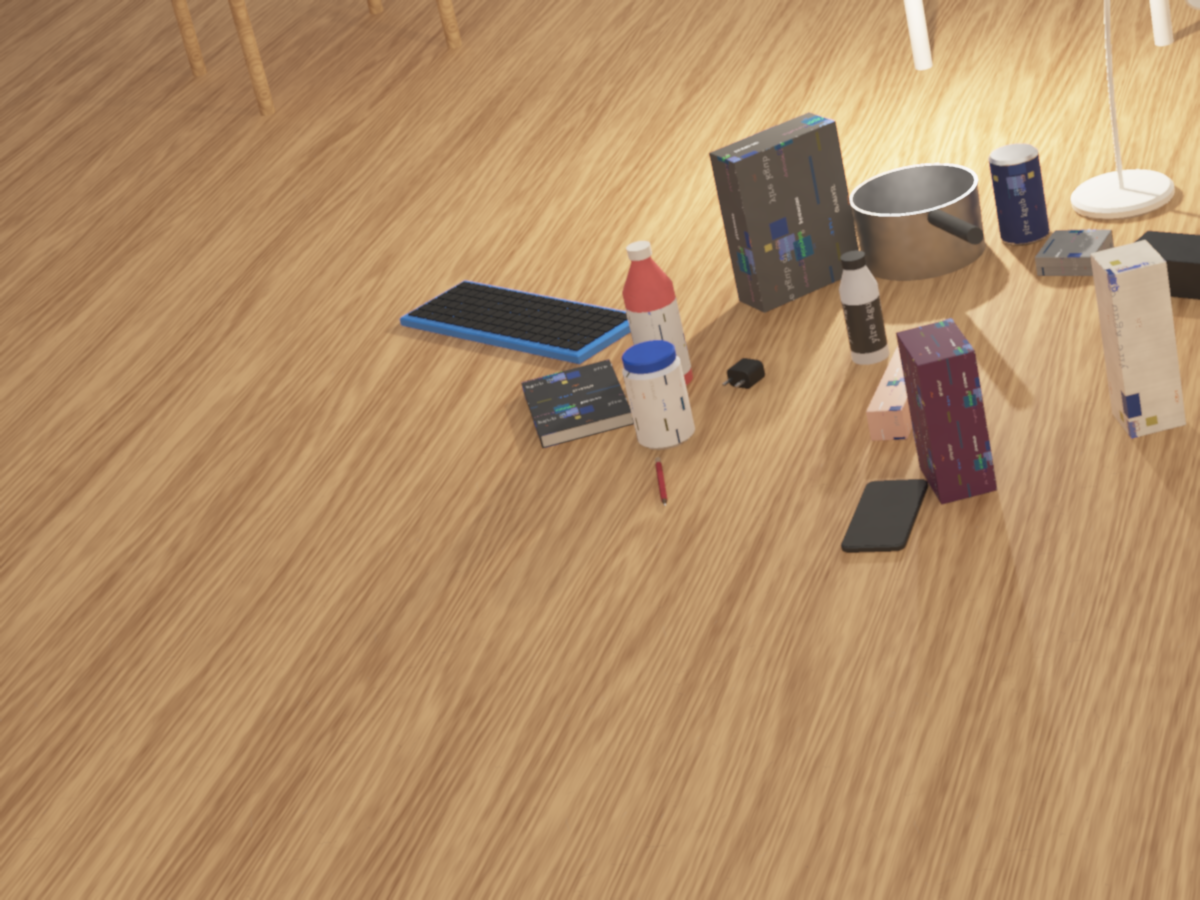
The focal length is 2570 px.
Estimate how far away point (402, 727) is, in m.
2.643
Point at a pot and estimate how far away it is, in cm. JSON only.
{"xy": [922, 232], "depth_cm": 333.5}
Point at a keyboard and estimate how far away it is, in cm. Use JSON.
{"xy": [520, 321], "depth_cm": 348.3}
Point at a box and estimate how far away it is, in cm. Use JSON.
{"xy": [947, 411], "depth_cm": 277.2}
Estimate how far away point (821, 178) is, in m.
3.358
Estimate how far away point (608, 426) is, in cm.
316.1
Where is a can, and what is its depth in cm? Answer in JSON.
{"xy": [1019, 194], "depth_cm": 335.8}
